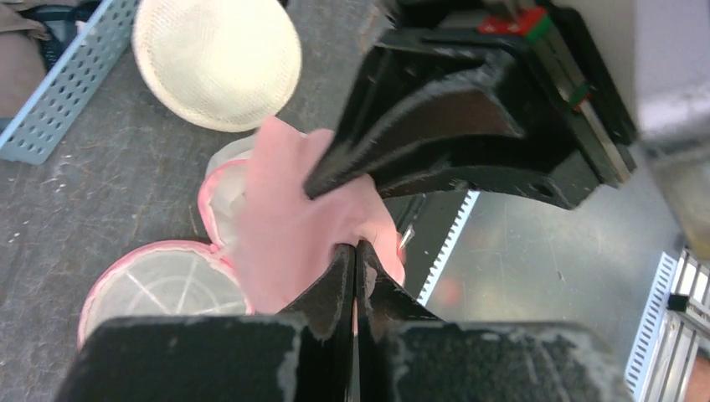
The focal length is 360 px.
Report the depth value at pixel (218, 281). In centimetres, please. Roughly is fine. approx. 40cm
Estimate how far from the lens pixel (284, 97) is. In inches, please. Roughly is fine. approx. 16in
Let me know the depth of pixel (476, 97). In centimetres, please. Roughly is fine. approx. 9cm
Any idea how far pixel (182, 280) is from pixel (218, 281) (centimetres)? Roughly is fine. approx. 4cm
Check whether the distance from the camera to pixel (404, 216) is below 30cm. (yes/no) no
